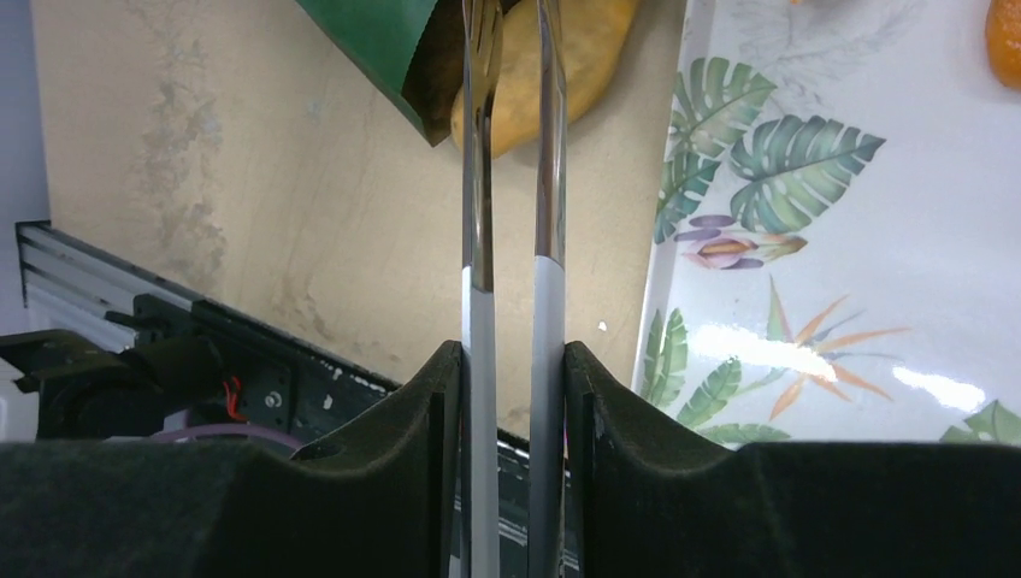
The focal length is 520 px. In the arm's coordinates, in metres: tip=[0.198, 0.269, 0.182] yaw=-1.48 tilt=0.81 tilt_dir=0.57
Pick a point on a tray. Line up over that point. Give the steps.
Tray: at (831, 318)
Where the gripper would land: (645, 270)
Offset right in the picture ≈ 0.095 m
Offset up in the picture ≈ -0.019 m
Picture right, in the arm's axes = (cos(yaw), sin(yaw)) = (cos(-1.48), sin(-1.48)) = (0.091, -0.996)
Picture up, in the arm's axes = (-sin(yaw), cos(yaw)) = (0.996, 0.091)
Move = offset right × picture right + offset up × picture up = 0.095 × (0.091, -0.996) + (-0.019) × (0.996, 0.091) = (-0.010, -0.096) m
Goal = tip + move = (0.198, 0.269) + (-0.010, -0.096) = (0.188, 0.173) m
Length of the move = √((-0.010)² + (-0.096)²) = 0.097 m
Lined up before the move (within 0.02 m)? 0.097 ≥ 0.02, so no
